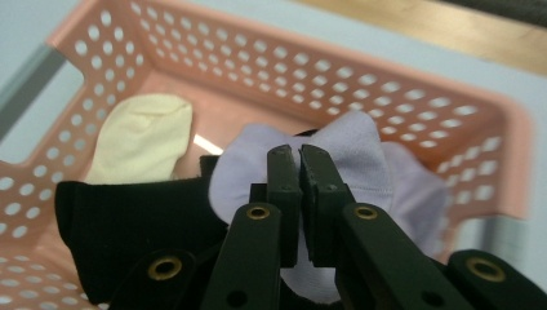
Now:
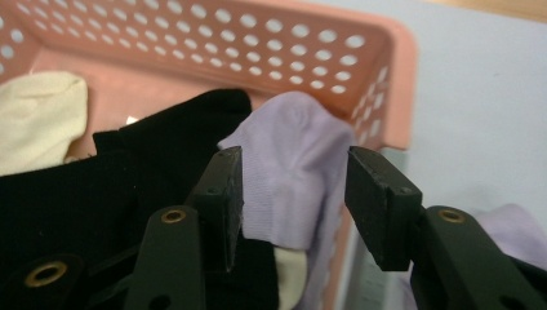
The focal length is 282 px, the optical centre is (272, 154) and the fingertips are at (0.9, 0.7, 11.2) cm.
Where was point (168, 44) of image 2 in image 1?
[258, 78]
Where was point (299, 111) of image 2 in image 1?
[399, 162]
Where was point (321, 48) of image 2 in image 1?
[428, 110]
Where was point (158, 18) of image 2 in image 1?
[259, 58]
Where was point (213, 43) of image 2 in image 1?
[306, 85]
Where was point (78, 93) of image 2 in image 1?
[185, 116]
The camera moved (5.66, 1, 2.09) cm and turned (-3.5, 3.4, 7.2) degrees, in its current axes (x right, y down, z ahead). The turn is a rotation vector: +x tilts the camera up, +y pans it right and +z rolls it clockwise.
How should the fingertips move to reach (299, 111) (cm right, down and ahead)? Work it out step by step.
Match in image 1: (399, 162)
Lens distortion: small
Without the rotation = (399, 162) rotated by (3.5, -3.4, -7.2) degrees = (379, 130)
Shift in x = 379 - 299 = 80 px
Pixels from centre = 379 - 272 = 107 px
Depth = (focal length · move right - pixels from centre · move ahead) / shift = (282 · 5.66 - 107 · 2.09) / 80 = (1596.12 - 223.63) / 80 = 1372.49 / 80 = 17.2 cm
Right of the camera = (x - centre x) · depth / focal length = (299 - 272) · 17.2 / 282 = 1.6 cm
Down from the camera = (y - centre y) · depth / focal length = (111 - 154) · 17.2 / 282 = -2.6 cm
From the fingertips = (right, down, depth) - fingertips = (1.6, -2.6, 17.2) - (0.9, 0.7, 11.2) = (0.7, -3.3, 6.0) cm
Would the fingertips close on that exact spot? no
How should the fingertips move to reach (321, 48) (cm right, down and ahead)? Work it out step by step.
Match in image 1: (428, 110)
Lens distortion: small
Without the rotation = (428, 110) rotated by (3.5, -3.4, -7.2) degrees = (401, 76)
Shift in x = 401 - 321 = 80 px
Pixels from centre = 401 - 272 = 129 px
Depth = (focal length · move right - pixels from centre · move ahead) / shift = (282 · 5.66 - 129 · 2.09) / 80 = (1596.12 - 269.61) / 80 = 1326.51 / 80 = 16.6 cm
Right of the camera = (x - centre x) · depth / focal length = (321 - 272) · 16.6 / 282 = 2.9 cm
Down from the camera = (y - centre y) · depth / focal length = (48 - 154) · 16.6 / 282 = -6.2 cm
From the fingertips = (right, down, depth) - fingertips = (2.9, -6.2, 16.6) - (0.9, 0.7, 11.2) = (2.0, -6.9, 5.4) cm
Would the fingertips close on that exact spot? no
